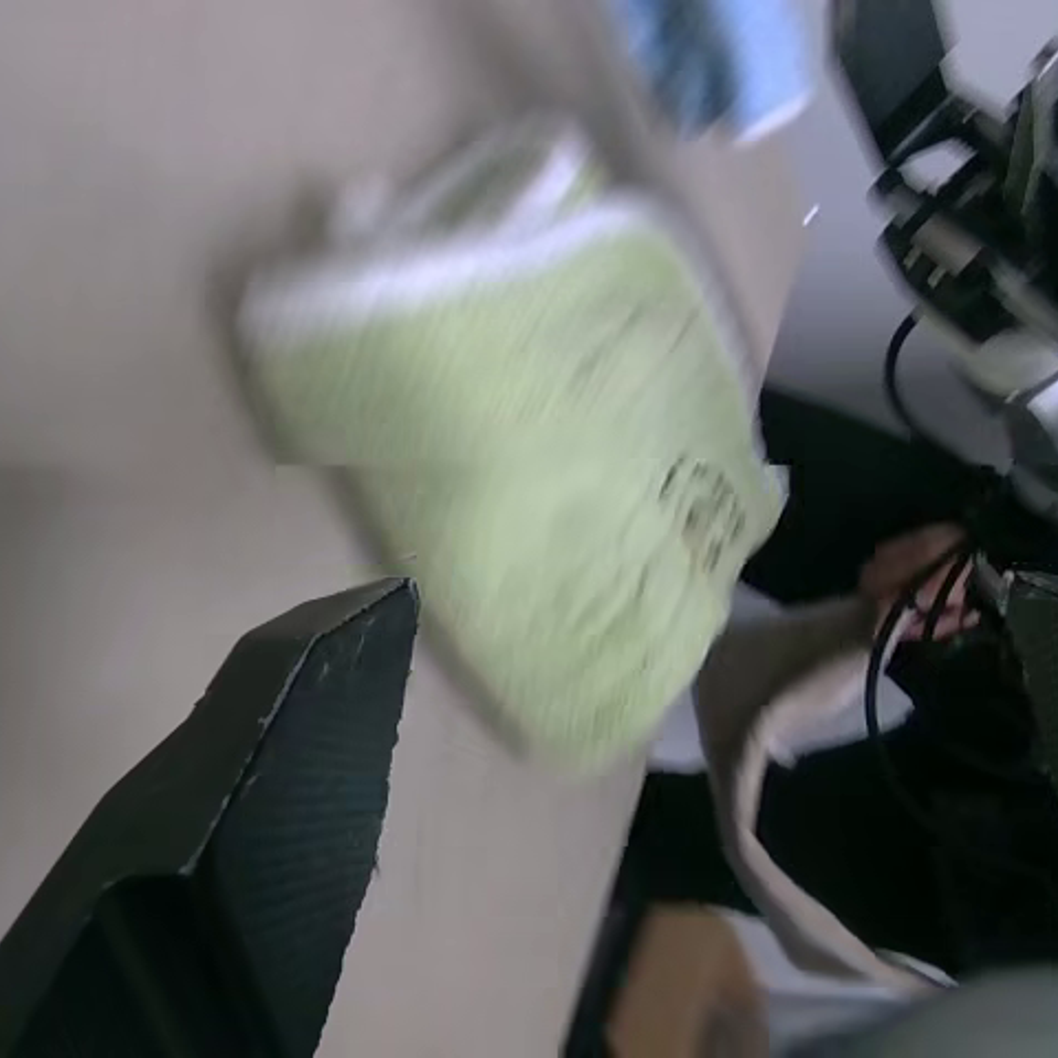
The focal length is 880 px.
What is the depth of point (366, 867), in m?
0.08
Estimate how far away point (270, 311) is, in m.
0.15
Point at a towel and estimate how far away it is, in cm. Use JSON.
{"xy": [508, 347], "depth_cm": 17.2}
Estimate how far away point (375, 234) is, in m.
0.18
